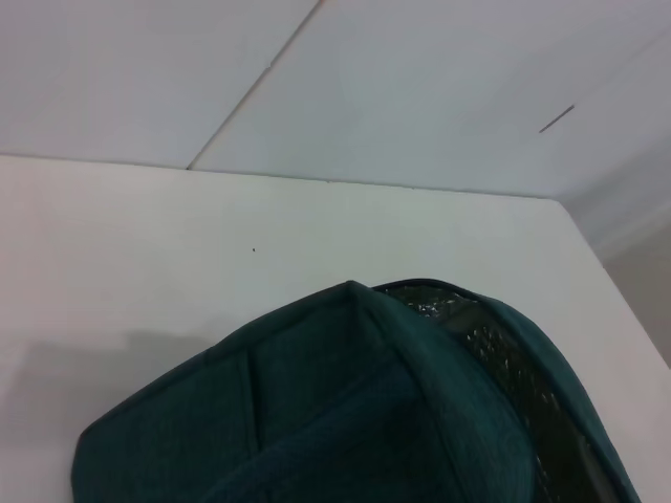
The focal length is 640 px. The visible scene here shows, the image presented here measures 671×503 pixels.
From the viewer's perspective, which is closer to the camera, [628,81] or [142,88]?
[142,88]

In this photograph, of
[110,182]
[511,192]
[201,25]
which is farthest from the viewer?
[511,192]

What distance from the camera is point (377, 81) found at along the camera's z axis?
443 millimetres

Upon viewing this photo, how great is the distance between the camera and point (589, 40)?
1.700ft

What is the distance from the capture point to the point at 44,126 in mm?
348

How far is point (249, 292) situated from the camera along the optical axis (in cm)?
41.7

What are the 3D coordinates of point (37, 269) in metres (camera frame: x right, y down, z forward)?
(-0.149, 0.008, 0.329)

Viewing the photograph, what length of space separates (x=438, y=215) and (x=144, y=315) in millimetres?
374

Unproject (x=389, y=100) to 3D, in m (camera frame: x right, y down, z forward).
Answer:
(0.045, -0.114, 0.472)

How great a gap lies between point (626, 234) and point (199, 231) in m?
1.12

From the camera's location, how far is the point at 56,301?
1.071 ft

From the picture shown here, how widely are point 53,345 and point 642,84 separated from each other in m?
0.60

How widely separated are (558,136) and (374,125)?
0.923 ft

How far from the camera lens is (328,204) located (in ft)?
1.74

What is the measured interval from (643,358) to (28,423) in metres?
0.74

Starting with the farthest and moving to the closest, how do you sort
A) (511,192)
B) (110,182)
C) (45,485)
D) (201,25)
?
(511,192) > (110,182) > (201,25) > (45,485)

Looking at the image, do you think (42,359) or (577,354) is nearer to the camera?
(42,359)

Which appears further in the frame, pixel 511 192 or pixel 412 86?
pixel 511 192

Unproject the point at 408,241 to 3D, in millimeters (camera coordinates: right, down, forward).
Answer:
(73, -12, 584)

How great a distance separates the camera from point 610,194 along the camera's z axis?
99.0 centimetres

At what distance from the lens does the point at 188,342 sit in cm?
36.4

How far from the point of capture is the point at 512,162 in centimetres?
69.8

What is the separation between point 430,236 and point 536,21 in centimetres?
22.3
